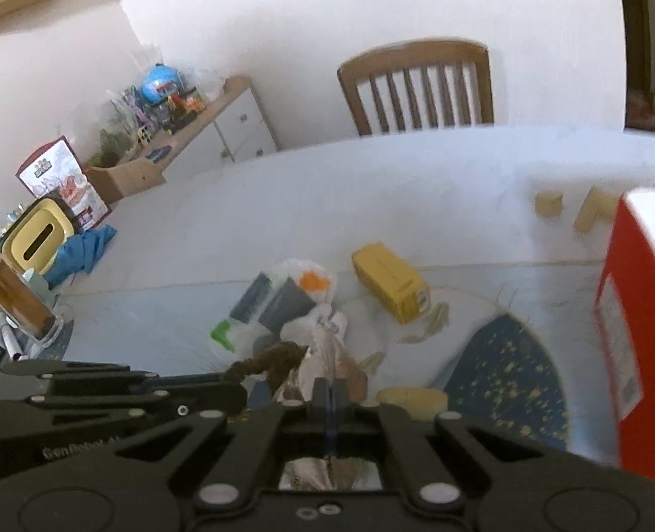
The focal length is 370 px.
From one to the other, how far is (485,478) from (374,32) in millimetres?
1223

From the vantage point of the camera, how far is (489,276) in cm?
31.2

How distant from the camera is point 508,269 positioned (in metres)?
0.310

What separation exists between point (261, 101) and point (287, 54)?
0.210m

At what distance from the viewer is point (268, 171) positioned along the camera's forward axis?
1.980 ft

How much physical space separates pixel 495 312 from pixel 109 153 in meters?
1.038

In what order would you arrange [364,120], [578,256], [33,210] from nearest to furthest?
1. [578,256]
2. [33,210]
3. [364,120]

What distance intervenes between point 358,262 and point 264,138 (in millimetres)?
1078

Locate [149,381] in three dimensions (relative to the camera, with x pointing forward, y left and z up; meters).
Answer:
(0.185, 0.100, -0.062)

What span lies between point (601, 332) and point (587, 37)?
1140mm

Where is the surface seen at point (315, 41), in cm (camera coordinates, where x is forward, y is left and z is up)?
(105.6, 4.0, 73.0)

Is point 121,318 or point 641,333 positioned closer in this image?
point 641,333

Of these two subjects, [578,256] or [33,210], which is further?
[33,210]

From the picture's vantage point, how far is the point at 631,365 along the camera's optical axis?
172mm

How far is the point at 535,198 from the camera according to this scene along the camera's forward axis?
1.139ft

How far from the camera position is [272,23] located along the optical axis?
3.370ft

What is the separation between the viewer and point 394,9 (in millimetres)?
932

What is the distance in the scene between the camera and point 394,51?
0.967m

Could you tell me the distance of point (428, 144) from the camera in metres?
0.506

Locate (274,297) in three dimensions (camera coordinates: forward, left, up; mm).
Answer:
(306, 44, -25)

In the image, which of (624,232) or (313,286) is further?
(313,286)

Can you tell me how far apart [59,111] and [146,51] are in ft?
1.508

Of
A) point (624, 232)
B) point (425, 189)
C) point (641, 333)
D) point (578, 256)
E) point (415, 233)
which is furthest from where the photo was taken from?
point (425, 189)
